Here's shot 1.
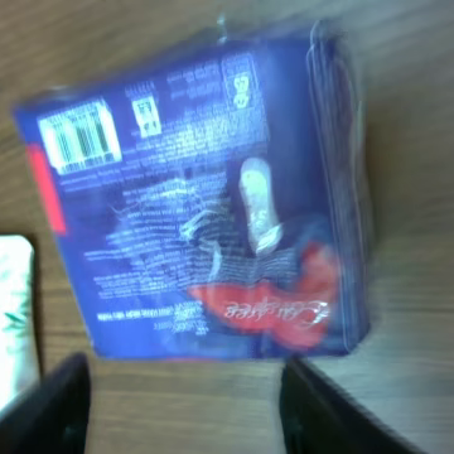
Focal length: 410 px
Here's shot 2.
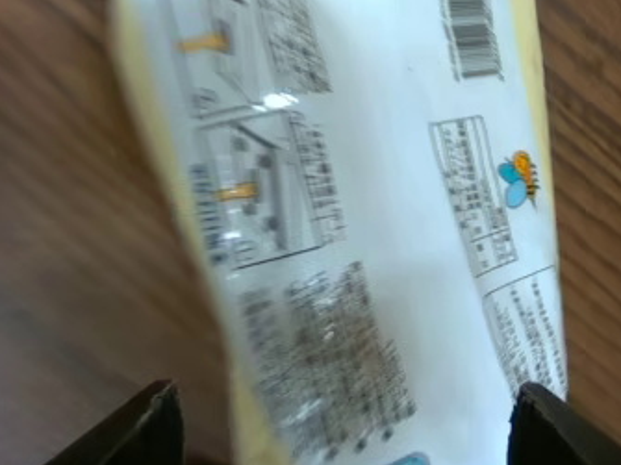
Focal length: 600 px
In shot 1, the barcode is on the left.
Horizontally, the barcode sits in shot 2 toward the right.
